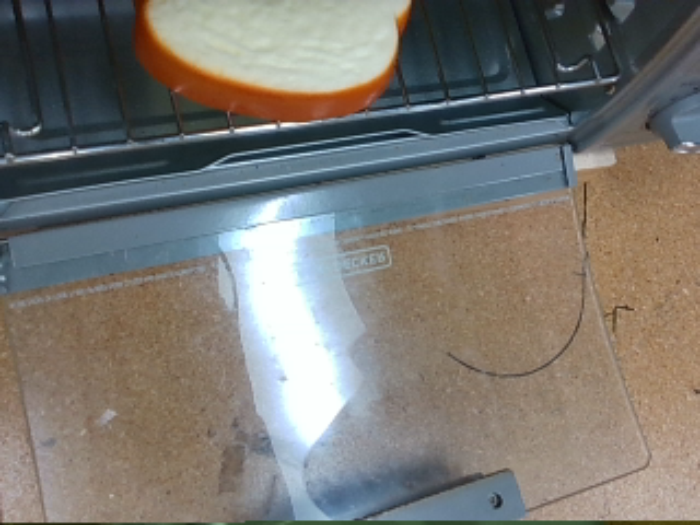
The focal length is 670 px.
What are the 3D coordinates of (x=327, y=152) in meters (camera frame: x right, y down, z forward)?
(-0.016, -0.050, 0.307)

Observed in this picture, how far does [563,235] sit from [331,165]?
19.3 centimetres

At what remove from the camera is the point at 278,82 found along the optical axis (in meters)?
0.23

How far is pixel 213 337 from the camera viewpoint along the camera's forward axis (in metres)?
0.36

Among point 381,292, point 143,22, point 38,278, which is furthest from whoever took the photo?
point 381,292

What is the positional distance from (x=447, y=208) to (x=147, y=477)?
201 mm

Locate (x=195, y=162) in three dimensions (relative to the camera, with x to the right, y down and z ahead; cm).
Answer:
(-7.2, -4.2, 29.0)

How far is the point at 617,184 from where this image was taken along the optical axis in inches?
17.97

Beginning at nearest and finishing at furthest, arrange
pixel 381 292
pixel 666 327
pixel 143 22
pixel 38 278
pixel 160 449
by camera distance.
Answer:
pixel 143 22 → pixel 38 278 → pixel 160 449 → pixel 381 292 → pixel 666 327

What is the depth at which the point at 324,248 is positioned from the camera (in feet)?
1.12

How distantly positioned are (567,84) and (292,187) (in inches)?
5.18

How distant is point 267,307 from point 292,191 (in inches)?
3.11

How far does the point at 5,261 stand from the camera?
0.28 metres

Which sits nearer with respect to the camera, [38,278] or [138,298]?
[38,278]

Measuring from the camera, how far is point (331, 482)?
0.36 meters

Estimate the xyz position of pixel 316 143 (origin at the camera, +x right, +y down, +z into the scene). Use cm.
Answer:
(-2.1, -5.4, 30.6)

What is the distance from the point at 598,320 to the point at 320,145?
22.5cm

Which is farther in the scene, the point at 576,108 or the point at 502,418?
the point at 502,418

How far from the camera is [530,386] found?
1.320 feet

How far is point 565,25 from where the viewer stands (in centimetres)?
33.4

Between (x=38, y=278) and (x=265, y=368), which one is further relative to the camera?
(x=265, y=368)

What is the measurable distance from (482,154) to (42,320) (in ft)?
0.78

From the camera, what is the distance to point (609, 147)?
1.207 feet
